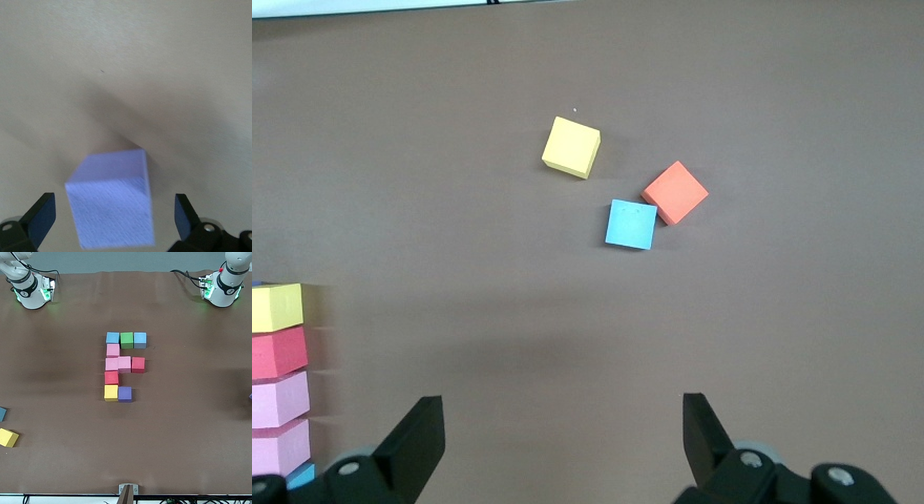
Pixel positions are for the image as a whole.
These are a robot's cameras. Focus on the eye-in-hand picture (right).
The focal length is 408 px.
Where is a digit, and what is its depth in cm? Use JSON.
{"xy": [276, 387], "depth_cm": 56.8}
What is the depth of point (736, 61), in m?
0.588
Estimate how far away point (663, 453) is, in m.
0.611
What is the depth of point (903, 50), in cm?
57.8
